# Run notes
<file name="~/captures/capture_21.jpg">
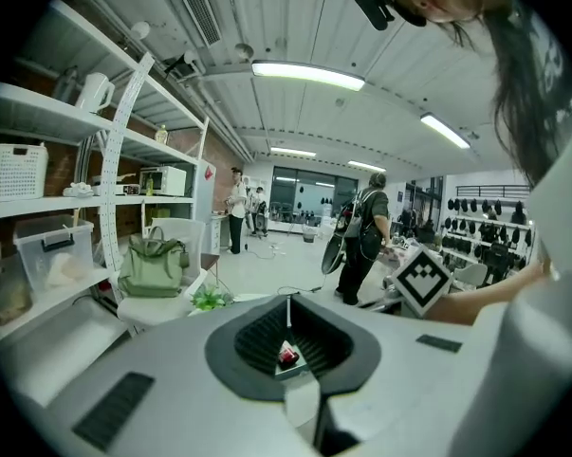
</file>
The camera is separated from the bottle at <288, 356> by 0.9 feet.
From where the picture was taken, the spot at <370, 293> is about 5.6 feet away.
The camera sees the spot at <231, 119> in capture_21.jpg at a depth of 8.4 feet.
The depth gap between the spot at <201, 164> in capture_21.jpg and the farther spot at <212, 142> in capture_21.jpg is 3.3 feet.
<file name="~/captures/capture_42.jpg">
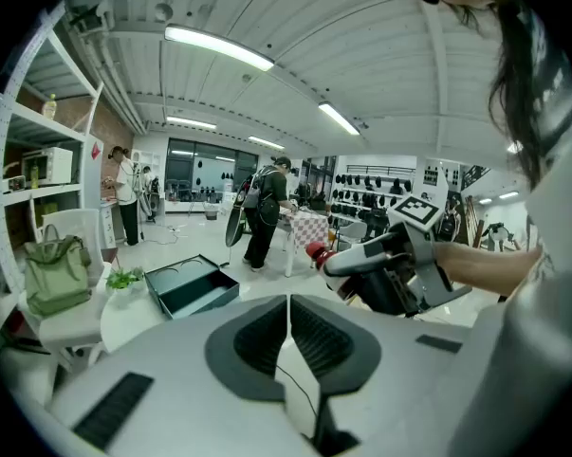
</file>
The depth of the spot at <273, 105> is 7.7 feet.
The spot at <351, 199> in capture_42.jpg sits 11.3 feet from the camera.
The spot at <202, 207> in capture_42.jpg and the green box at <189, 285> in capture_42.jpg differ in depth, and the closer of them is the green box at <189, 285> in capture_42.jpg.
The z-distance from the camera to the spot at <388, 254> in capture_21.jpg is 4.1 feet.
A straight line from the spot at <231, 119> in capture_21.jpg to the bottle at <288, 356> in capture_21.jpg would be 12.2 feet long.
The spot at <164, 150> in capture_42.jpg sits 10.3 feet from the camera.
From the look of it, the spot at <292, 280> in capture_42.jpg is 5.6 feet from the camera.
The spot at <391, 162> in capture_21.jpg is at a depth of 10.4 feet.
